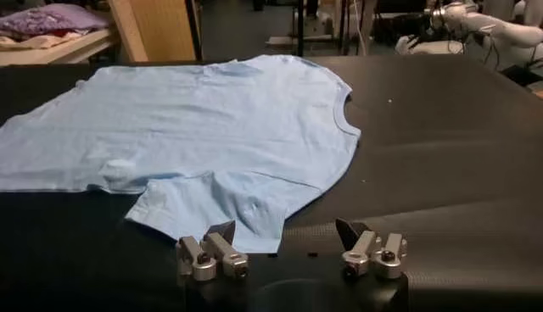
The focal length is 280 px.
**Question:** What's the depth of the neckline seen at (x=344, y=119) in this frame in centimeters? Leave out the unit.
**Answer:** 44.7

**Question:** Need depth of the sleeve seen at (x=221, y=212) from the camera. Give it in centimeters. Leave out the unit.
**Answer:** 29.7

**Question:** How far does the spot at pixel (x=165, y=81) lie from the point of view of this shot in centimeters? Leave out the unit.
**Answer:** 60.3

